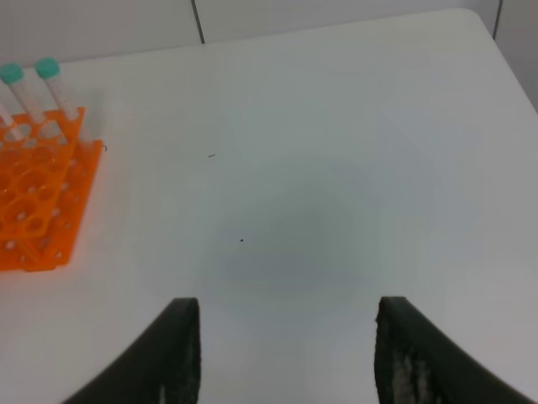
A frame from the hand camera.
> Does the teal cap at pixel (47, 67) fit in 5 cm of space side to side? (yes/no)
Yes.
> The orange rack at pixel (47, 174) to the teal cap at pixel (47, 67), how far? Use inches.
Roughly 4.0 in.
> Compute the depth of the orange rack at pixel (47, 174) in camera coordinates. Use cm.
It's roughly 47.5 cm from the lens.
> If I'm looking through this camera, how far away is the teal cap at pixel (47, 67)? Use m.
About 0.480 m from the camera.
